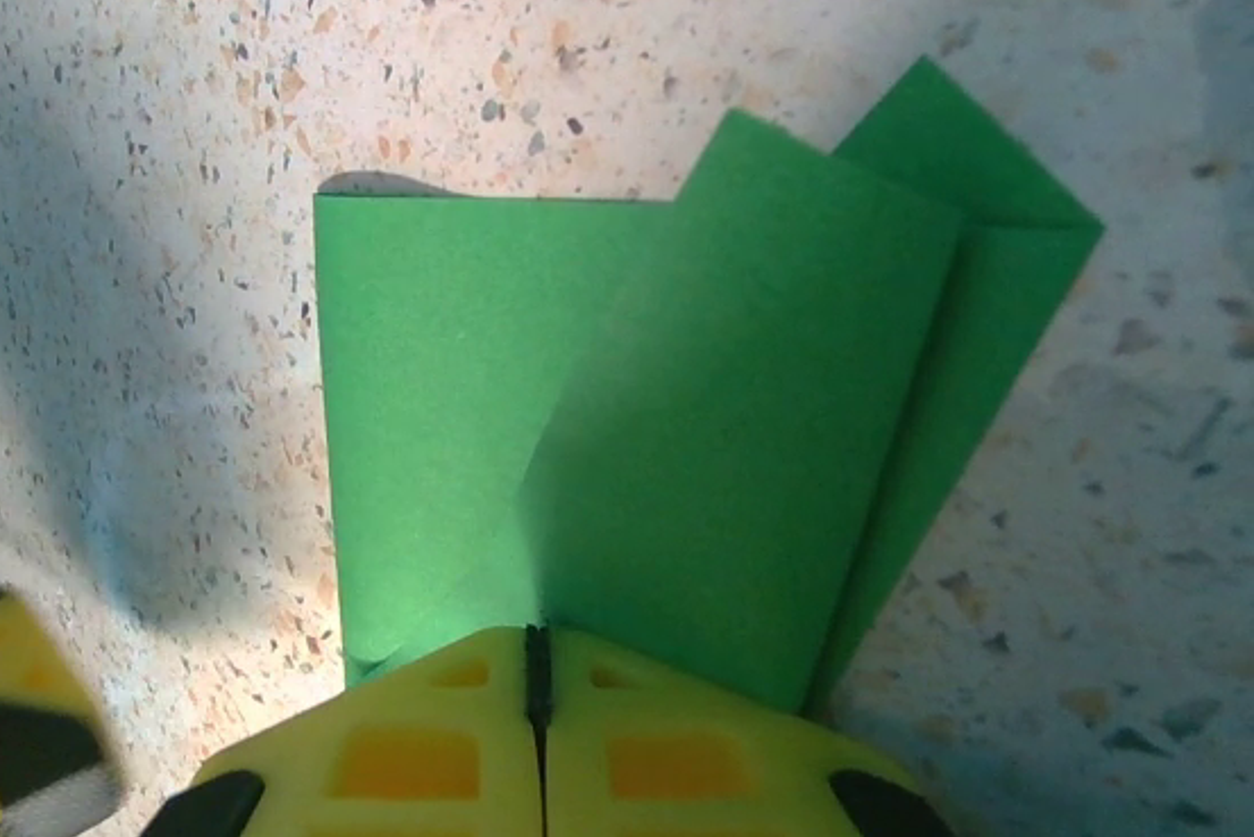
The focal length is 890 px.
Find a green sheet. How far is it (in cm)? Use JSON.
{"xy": [676, 429], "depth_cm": 7.6}
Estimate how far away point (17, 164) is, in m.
0.172
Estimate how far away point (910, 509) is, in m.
0.065
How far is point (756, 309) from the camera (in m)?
0.068
